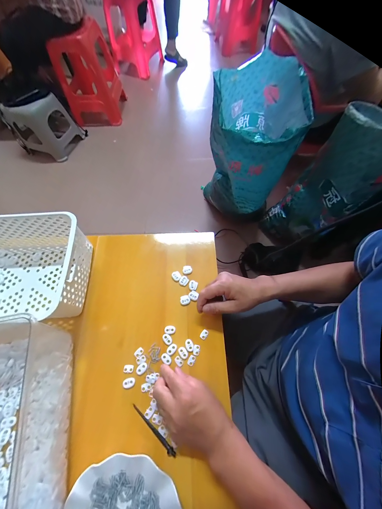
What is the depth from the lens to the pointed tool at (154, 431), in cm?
32.5
